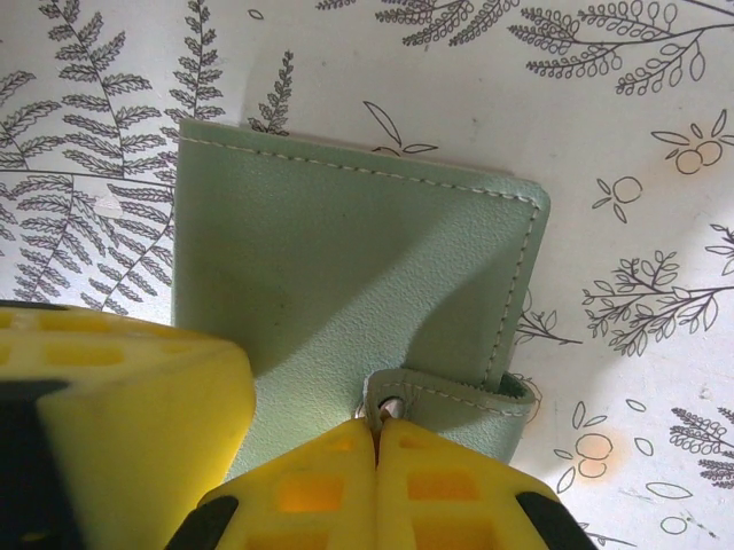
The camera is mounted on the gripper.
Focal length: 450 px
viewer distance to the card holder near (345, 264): 9.2 centimetres
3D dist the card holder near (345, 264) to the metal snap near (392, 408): 3.2 centimetres
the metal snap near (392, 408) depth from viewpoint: 9.4 centimetres
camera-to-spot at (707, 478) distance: 11.2 centimetres
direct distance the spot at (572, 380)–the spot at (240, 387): 7.8 centimetres
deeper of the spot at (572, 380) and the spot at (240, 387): The spot at (572, 380)
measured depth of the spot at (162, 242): 10.9 centimetres
